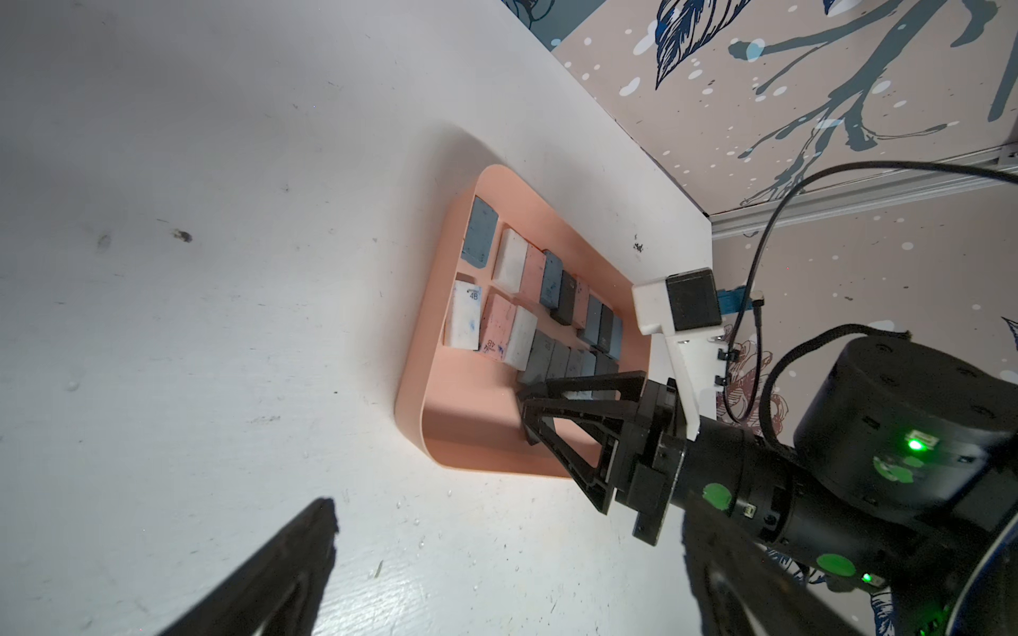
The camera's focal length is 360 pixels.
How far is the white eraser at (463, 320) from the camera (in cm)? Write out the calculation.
True span ~ 4.4 cm
Opposite edges: (461, 348), (466, 282)
Span in pixels = sqrt((466 - 461)**2 + (348 - 282)**2) = 66 px
Depth = focal length * true span / span in pixels = 360 * 4.4 / 66 = 24.0 cm
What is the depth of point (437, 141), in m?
0.259
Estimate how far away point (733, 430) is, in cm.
22.5
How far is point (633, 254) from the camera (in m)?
0.475
